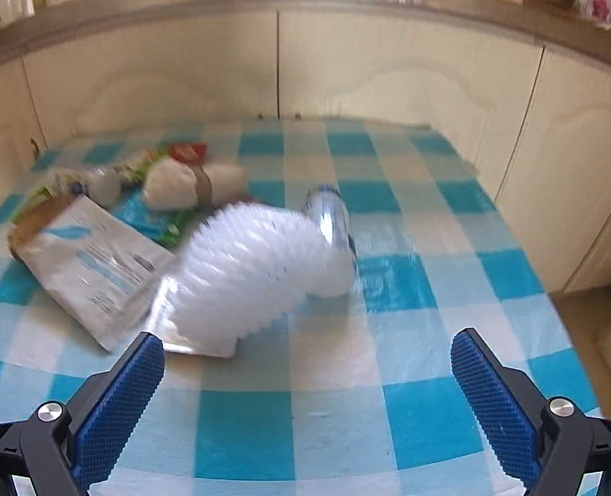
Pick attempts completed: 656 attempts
[request] How far into the scene is the surface at 78,324, counting from the camera?
[reply] The surface at 78,324 sits about 22.0 centimeters away.
[request] the depth at the blue-checked tablecloth at 308,435?
[reply] I'd estimate 17.8 centimeters.
[request] Camera-to-surface at 326,29 range?
[reply] Somewhere near 39.1 centimeters.
[request] Work out which of the surface at 115,281 and the surface at 204,116 is closer to the camera.
[reply] Going with the surface at 115,281.
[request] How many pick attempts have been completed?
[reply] 656 pick attempts have been completed.
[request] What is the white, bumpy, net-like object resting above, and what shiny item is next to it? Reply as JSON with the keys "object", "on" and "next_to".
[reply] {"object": "white bumpy net-like object", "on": "checked table", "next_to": "silvery cylindrical item"}
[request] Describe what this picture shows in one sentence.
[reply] Two gripper fingers with blue pads reach toward a table with a blue and white checked cover, where a white bumpy object sits among packets and other small items in front of pale cabinets.
